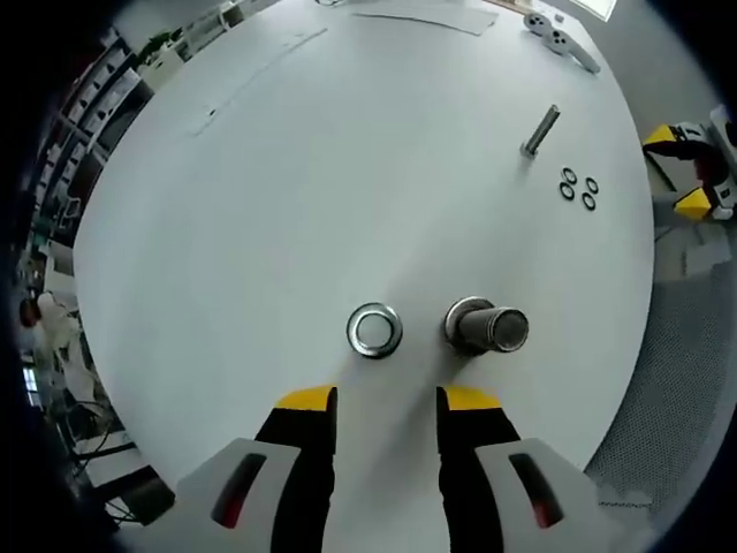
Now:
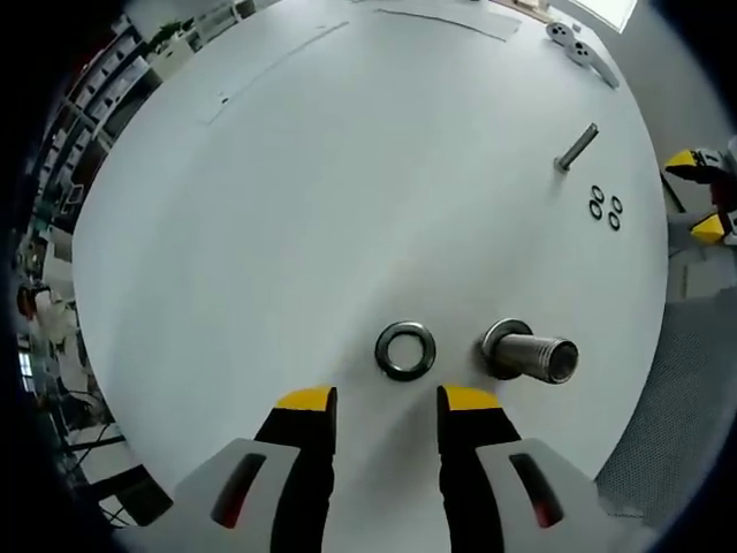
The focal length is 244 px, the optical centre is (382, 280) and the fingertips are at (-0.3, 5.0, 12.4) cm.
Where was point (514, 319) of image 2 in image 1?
[477, 298]
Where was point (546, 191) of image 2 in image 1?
[513, 176]
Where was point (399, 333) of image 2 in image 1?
[367, 314]
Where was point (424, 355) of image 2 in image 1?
[392, 335]
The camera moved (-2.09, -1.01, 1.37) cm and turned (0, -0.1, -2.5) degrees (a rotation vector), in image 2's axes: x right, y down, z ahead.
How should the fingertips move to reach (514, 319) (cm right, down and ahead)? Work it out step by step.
In image 1: (477, 298)
Lens distortion: too large to triangulate
Estimated depth ≈ 13.1 cm
Right of the camera ≈ 7.9 cm
Down from the camera ≈ 2.4 cm
From the fingertips = (right, down, depth) − fingertips = (7.9, 2.4, 13.1) − (-0.3, 5.0, 12.4) = (8.2, -2.6, 0.7) cm
Between the fingers? no
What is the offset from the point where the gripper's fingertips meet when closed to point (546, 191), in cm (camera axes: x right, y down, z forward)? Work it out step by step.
In image 1: (513, 176)
Lens distortion: too large to triangulate
Estimated depth ≈ 15.9 cm
Right of the camera ≈ 13.5 cm
Down from the camera ≈ -7.3 cm
From the fingertips = (right, down, depth) − fingertips = (13.5, -7.3, 15.9) − (-0.3, 5.0, 12.4) = (13.8, -12.3, 3.5) cm
Between the fingers? no
